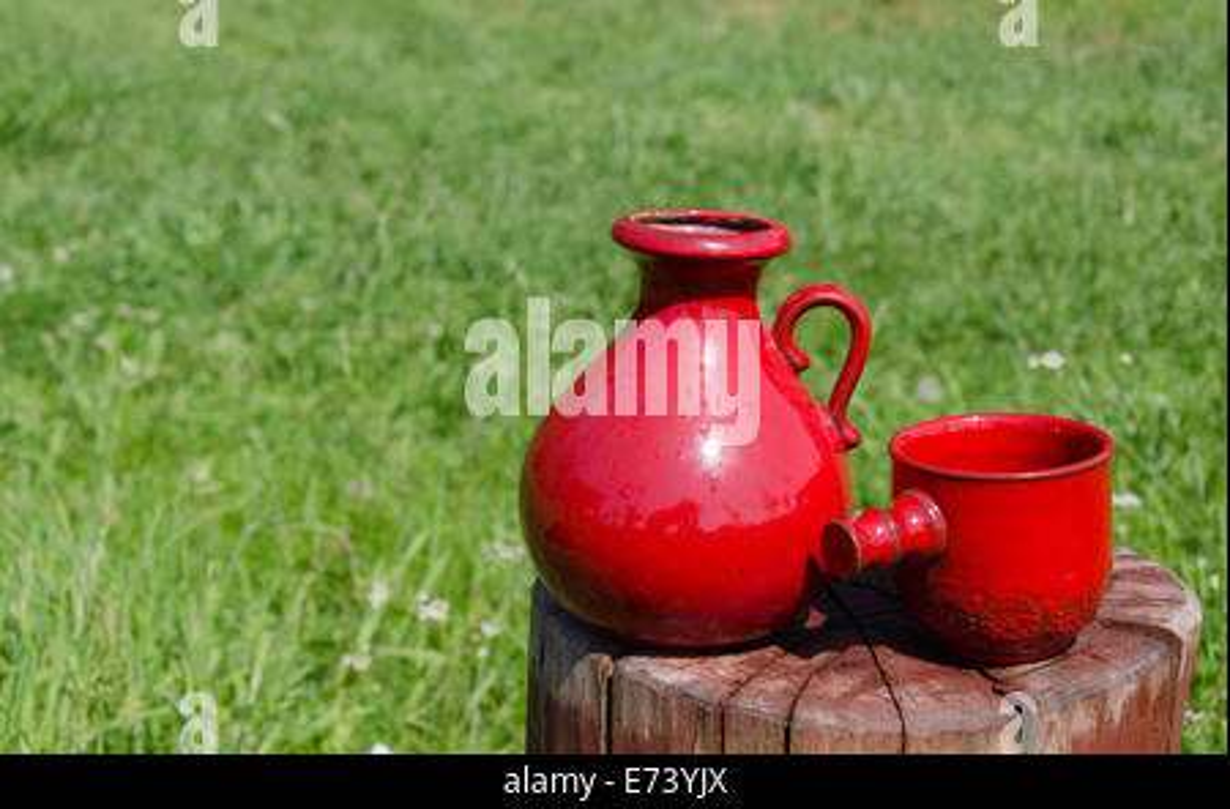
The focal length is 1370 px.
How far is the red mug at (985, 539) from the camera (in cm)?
149.6
